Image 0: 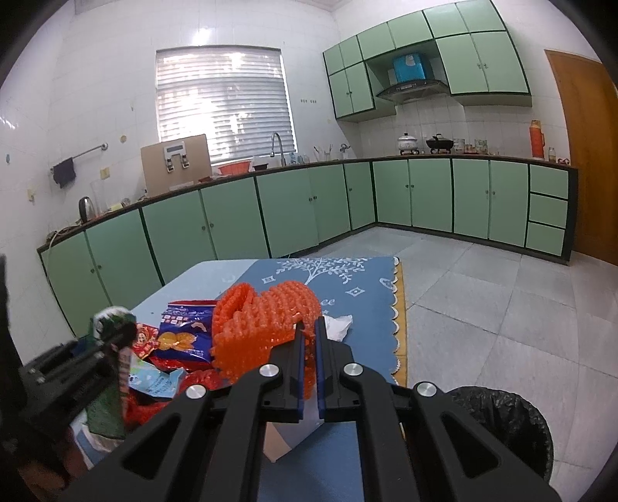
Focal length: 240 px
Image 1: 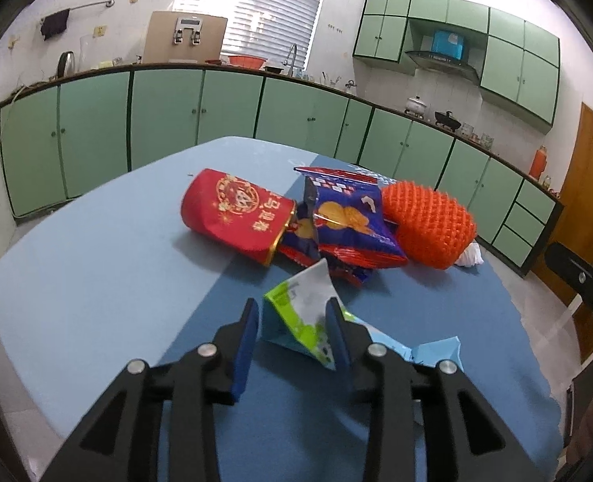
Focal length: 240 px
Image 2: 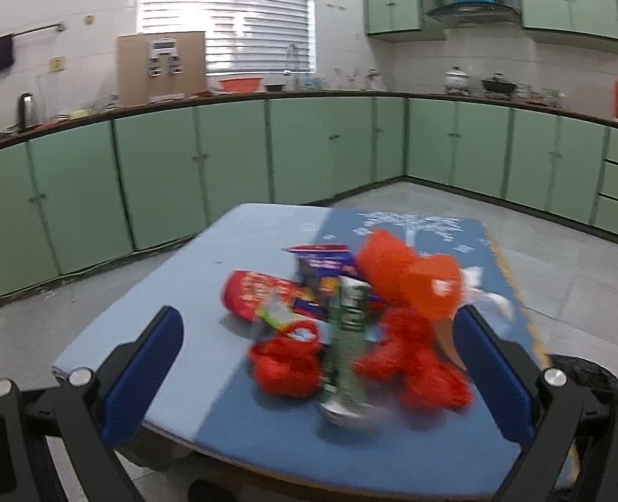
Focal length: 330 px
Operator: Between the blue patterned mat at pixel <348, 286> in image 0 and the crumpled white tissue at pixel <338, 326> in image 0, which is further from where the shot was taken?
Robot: blue patterned mat
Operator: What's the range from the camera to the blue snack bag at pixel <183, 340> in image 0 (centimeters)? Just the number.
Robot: 26
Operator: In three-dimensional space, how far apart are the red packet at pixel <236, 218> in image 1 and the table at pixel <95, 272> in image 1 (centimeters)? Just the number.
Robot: 12
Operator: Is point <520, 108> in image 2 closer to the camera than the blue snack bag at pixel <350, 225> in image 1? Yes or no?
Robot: no
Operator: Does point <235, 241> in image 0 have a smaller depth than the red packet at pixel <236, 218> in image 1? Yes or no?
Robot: no
